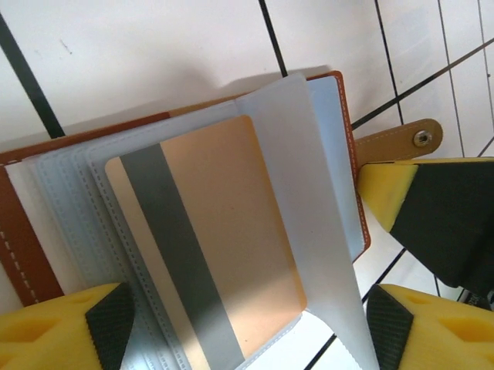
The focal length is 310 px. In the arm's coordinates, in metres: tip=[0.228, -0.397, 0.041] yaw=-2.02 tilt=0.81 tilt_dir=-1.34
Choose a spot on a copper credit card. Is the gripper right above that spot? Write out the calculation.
Copper credit card: pixel (216, 231)
Going straight down, the gripper lands at: (221, 285)
Error right in the picture ≈ -0.002 m
Error up in the picture ≈ 0.019 m
Picture right, in the arm's axes = (cos(yaw), sin(yaw)) = (cos(-2.02), sin(-2.02)) = (-0.434, -0.901)
Picture up, in the arm's axes = (-sin(yaw), cos(yaw)) = (0.901, -0.434)
Move = error right · picture right + error up · picture up = -0.002 · (-0.434, -0.901) + 0.019 · (0.901, -0.434) = (0.018, -0.006) m
New position = tip + move = (0.228, -0.397) + (0.018, -0.006) = (0.246, -0.403) m
Distance to move = √(0.018² + (-0.006)²) = 0.019 m
Lined up (within 0.02 m)? 0.019 < 0.02, so yes
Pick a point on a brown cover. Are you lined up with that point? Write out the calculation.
Brown cover: pixel (23, 231)
Going straight down, the gripper lands at: (221, 285)
Error right in the picture ≈ -0.055 m
Error up in the picture ≈ 0.022 m
Picture right, in the arm's axes = (cos(yaw), sin(yaw)) = (cos(-2.02), sin(-2.02)) = (-0.434, -0.901)
Picture up, in the arm's axes = (-sin(yaw), cos(yaw)) = (0.901, -0.434)
Move = error right · picture right + error up · picture up = -0.055 · (-0.434, -0.901) + 0.022 · (0.901, -0.434) = (0.044, 0.040) m
New position = tip + move = (0.228, -0.397) + (0.044, 0.040) = (0.272, -0.357) m
Distance to move = √(0.044² + 0.040²) = 0.059 m
Lined up (within 0.02 m)? 0.059 ≥ 0.02, so no
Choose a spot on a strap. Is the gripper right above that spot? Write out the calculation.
Strap: pixel (401, 139)
Going straight down, the gripper lands at: (221, 285)
Error right in the picture ≈ 0.118 m
Error up in the picture ≈ 0.062 m
Picture right, in the arm's axes = (cos(yaw), sin(yaw)) = (cos(-2.02), sin(-2.02)) = (-0.434, -0.901)
Picture up, in the arm's axes = (-sin(yaw), cos(yaw)) = (0.901, -0.434)
Move = error right · picture right + error up · picture up = 0.118 · (-0.434, -0.901) + 0.062 · (0.901, -0.434) = (0.005, -0.133) m
New position = tip + move = (0.228, -0.397) + (0.005, -0.133) = (0.233, -0.530) m
Distance to move = √(0.005² + (-0.133)²) = 0.133 m
Lined up (within 0.02 m)? 0.133 ≥ 0.02, so no
